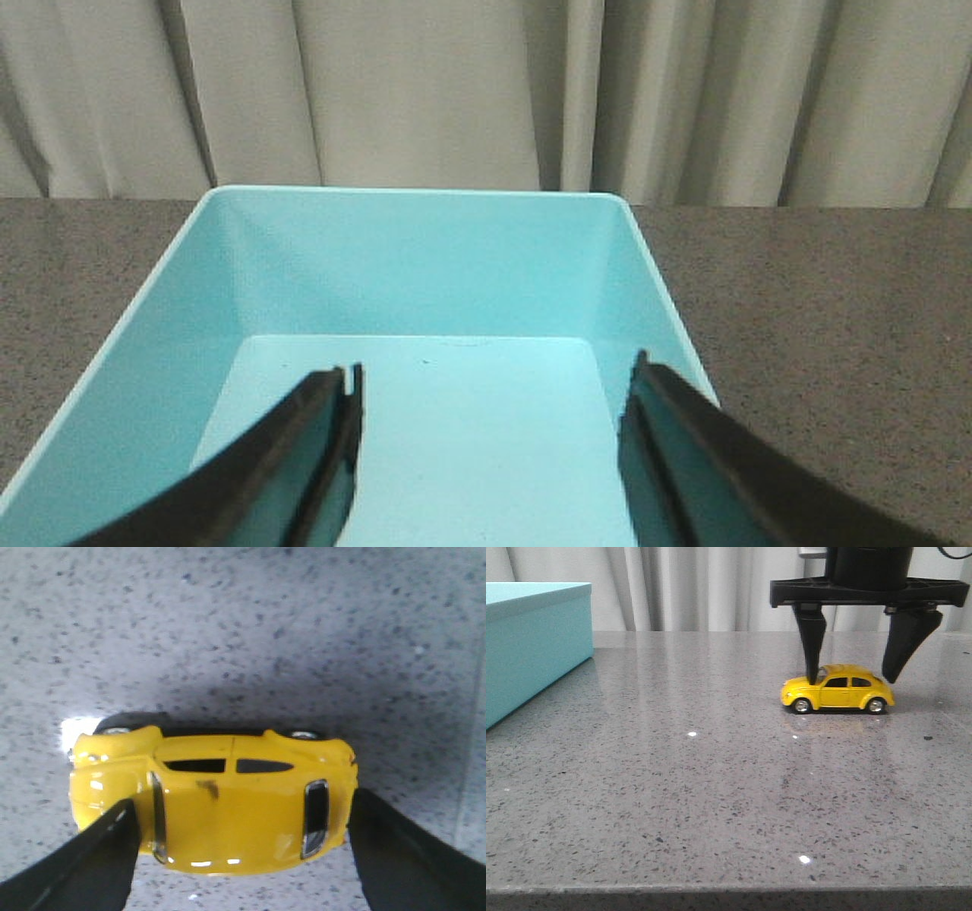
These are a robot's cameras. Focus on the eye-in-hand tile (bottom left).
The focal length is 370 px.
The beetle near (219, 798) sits 0.6 inches from the gripper's fingertips.
